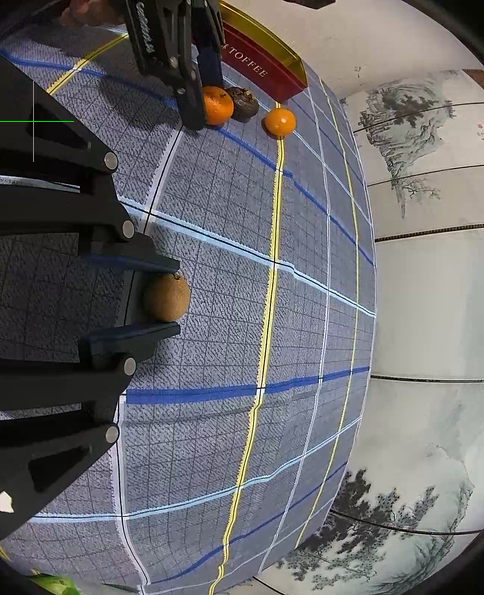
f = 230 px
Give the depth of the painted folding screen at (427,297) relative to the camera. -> 0.532 m.
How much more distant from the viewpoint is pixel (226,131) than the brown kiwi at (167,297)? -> 0.059 m.
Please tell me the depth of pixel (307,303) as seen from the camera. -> 0.222 m.
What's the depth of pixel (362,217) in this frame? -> 0.387 m.
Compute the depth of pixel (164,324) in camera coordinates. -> 0.106 m.
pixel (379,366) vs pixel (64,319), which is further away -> Pixel (379,366).
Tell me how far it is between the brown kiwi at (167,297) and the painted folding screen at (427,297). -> 0.787 m.
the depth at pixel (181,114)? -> 0.122 m.
